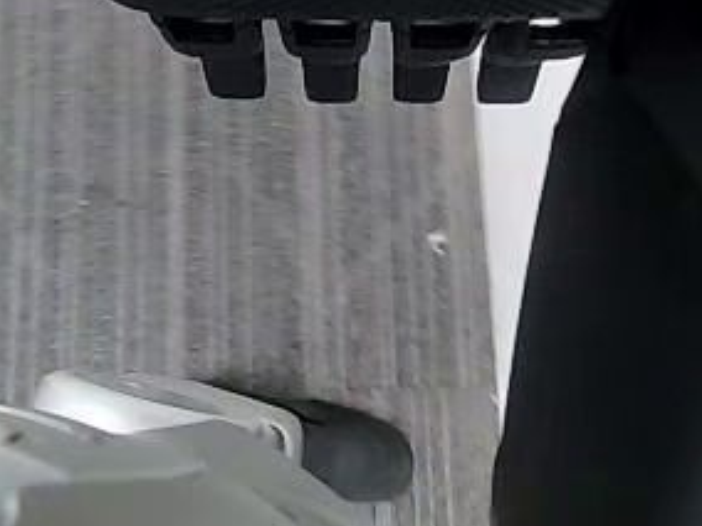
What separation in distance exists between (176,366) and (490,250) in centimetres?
28.4

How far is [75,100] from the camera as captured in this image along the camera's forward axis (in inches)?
24.48

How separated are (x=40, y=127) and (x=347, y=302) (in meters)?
0.295

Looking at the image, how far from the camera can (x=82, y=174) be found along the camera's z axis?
0.615 meters

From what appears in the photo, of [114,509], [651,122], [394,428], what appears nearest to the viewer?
[651,122]

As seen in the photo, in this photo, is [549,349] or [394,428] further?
[394,428]

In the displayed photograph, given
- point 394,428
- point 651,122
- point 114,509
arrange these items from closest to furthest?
point 651,122
point 114,509
point 394,428

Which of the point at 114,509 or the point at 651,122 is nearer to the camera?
the point at 651,122

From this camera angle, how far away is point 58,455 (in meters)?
0.095

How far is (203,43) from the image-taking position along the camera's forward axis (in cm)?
10.7

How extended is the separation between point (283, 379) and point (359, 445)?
82 mm

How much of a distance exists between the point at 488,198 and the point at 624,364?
611 millimetres

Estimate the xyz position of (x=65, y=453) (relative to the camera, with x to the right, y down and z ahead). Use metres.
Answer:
(-0.035, 0.024, 0.095)

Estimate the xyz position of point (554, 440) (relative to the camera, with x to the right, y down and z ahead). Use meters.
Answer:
(0.017, 0.015, 0.063)

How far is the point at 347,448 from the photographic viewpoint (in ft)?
1.976

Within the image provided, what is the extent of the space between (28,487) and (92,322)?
53.7 centimetres

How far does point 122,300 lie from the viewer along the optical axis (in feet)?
1.990

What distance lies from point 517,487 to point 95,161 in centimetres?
60.1

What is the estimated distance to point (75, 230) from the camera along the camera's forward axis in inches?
23.94

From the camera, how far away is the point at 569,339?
0.061 meters

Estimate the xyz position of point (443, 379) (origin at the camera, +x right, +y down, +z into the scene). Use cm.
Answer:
(8.1, 9.8, 63.7)

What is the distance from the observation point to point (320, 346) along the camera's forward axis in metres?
0.626
